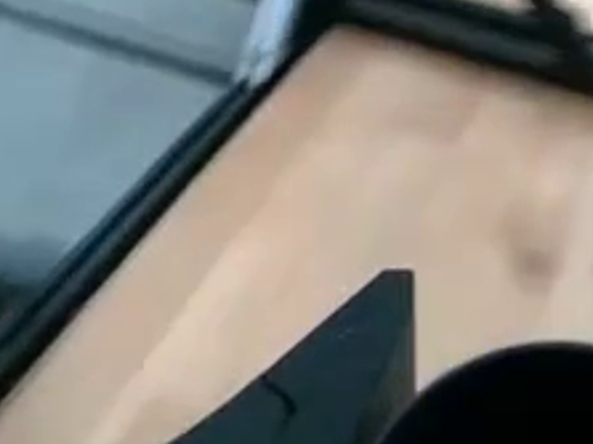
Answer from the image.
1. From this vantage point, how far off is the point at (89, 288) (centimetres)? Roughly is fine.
50
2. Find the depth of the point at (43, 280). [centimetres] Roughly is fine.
49
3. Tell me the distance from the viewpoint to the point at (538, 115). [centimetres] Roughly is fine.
62
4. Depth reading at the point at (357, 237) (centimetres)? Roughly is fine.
53
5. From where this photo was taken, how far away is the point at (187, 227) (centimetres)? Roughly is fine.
53
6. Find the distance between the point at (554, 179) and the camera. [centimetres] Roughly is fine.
57
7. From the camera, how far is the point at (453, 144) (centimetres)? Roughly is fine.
60
